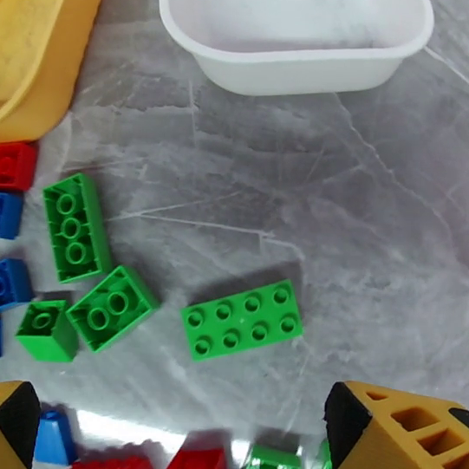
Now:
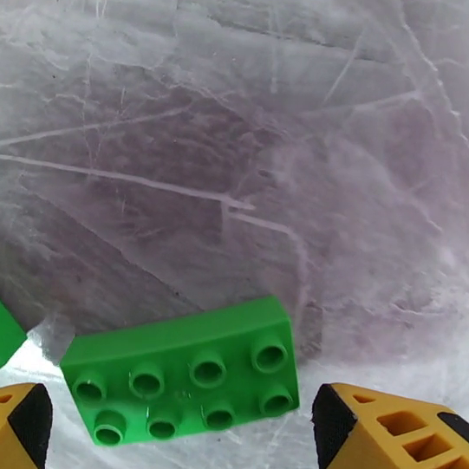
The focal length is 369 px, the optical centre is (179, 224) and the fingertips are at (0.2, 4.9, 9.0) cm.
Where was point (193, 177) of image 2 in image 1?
[245, 223]
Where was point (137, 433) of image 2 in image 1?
[217, 348]
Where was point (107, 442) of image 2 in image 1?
[201, 352]
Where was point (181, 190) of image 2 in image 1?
[240, 229]
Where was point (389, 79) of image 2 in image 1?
[343, 161]
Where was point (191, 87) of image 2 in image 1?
[241, 182]
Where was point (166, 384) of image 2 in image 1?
[232, 313]
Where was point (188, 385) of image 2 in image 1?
[242, 312]
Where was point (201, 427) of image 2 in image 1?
[251, 342]
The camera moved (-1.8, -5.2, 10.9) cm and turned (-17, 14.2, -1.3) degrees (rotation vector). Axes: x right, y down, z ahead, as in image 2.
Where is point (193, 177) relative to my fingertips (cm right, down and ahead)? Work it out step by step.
Same point in image 1: (245, 223)
Lens distortion: small
Without the rotation = (245, 223) rotated by (17, -14.2, 1.3) degrees = (154, 111)
Shift in y = 111 - 177 = -66 px
Pixels from centre = 111 - 224 = -113 px
Depth = (focal length × move down - pixels from centre × move ahead) / shift = (369 × (-5.2) - (-113) × 10.9) / (-66) = (-1918.8 - (-1231.7)) / (-66) = -687.1 / (-66) = 10.4 cm
Right of the camera = (x - centre x) × depth / focal length = (193 - 179) × 10.4 / 369 = 0.4 cm
Down from the camera = (y - centre y) × depth / focal length = (177 - 224) × 10.4 / 369 = -1.3 cm
Offset = (right, down, depth) - fingertips = (0.4, -1.3, 10.4) - (0.2, 4.9, 9.0) = (0.2, -6.2, 1.4) cm
Is that point where the fingertips would close? no
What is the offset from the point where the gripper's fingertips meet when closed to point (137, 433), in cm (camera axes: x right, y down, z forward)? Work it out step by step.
Same point in image 1: (217, 348)
Lens distortion: too large to triangulate
Estimated depth ≈ 9.1 cm
Right of the camera ≈ -1.2 cm
Down from the camera ≈ 5.9 cm
Offset = (right, down, depth) - fingertips = (-1.2, 5.9, 9.1) - (0.2, 4.9, 9.0) = (-1.4, 1.0, 0.1) cm
Is that point where the fingertips would close? yes
